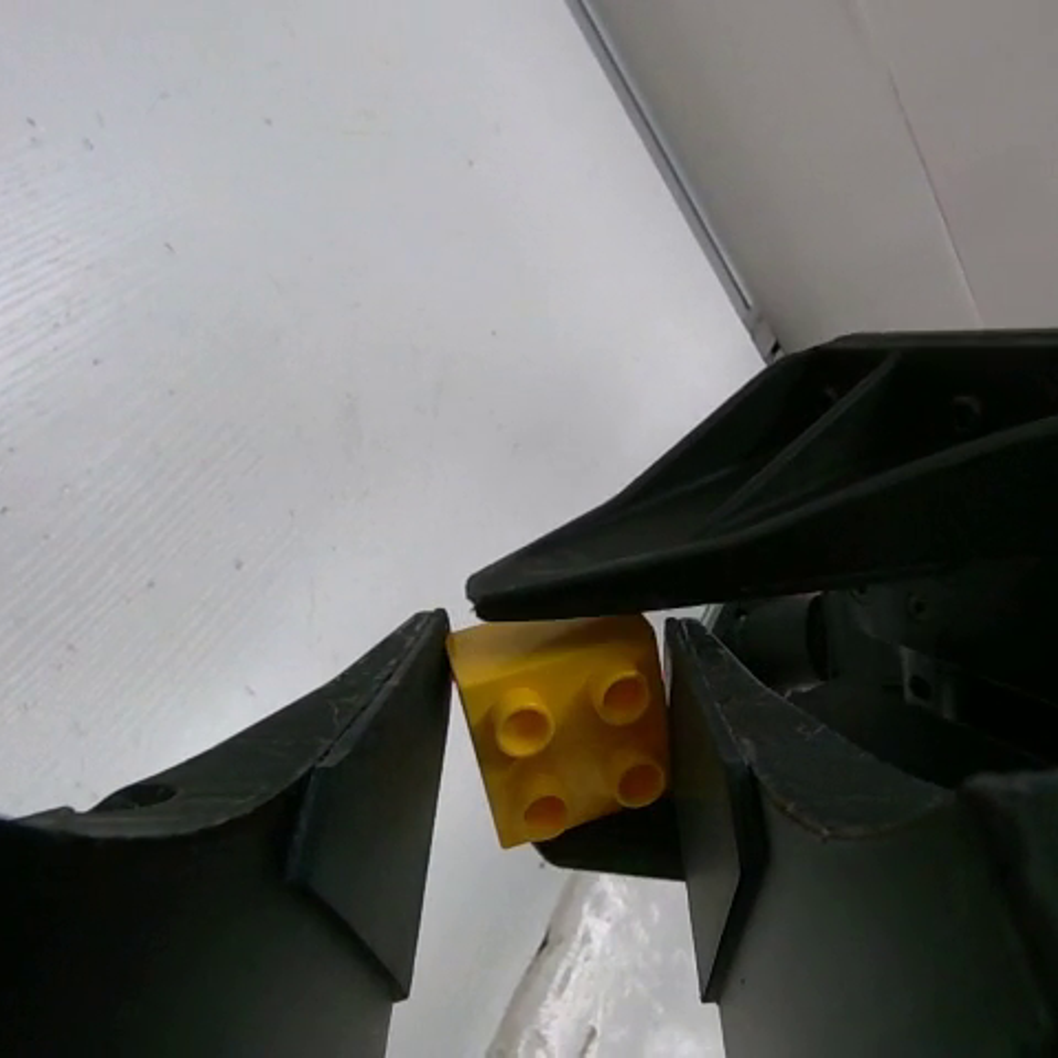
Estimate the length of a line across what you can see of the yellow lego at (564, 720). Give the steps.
Real size ≈ 3.0 cm
Opposite edges: (474, 743), (665, 695)
Size in pixels = sqrt((665 - 474)^2 + (743 - 695)^2) = 197 px
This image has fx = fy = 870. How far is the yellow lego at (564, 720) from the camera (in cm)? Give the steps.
Depth = focal length * real size / size in pixels = 870 * 3.0 / 197 = 13.2 cm
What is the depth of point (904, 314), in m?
0.71
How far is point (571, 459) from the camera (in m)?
0.51
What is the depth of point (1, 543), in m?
0.28
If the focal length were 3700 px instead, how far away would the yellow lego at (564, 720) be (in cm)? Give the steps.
Depth = focal length * real size / size in pixels = 3700 * 3.0 / 197 = 56.3 cm
